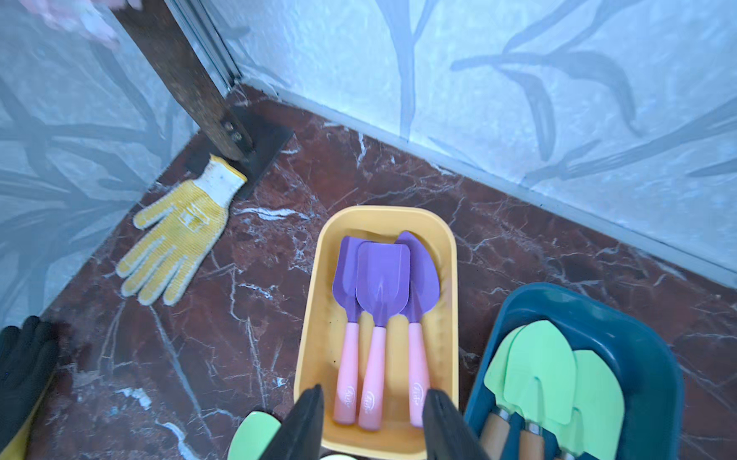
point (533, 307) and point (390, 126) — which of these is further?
point (390, 126)

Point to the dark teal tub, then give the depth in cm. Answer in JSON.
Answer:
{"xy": [658, 348], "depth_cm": 27.0}

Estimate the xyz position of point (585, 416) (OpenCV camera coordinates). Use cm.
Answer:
(23.6, 19.0, 29.9)

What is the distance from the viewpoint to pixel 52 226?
1.490 feet

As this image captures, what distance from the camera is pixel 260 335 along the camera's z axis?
37.7 cm

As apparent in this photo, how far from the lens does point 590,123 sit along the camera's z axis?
318 millimetres

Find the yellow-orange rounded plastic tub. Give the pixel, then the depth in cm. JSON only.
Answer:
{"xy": [451, 265], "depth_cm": 32.0}

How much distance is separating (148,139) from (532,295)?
2.177ft

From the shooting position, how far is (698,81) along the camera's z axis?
247 millimetres

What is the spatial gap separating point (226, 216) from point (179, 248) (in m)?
0.08

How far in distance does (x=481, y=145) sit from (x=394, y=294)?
0.795 feet

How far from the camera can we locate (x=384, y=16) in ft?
1.15

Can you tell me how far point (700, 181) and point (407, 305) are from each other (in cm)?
34.6

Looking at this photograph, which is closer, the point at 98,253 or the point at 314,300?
the point at 314,300

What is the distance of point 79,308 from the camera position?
42.1 cm

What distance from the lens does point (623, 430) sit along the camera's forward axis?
0.28 m

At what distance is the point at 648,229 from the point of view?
0.38 m

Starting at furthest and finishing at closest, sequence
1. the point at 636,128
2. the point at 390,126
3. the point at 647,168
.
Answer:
1. the point at 390,126
2. the point at 647,168
3. the point at 636,128

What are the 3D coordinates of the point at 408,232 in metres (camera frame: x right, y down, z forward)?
(0.052, 0.003, 0.367)
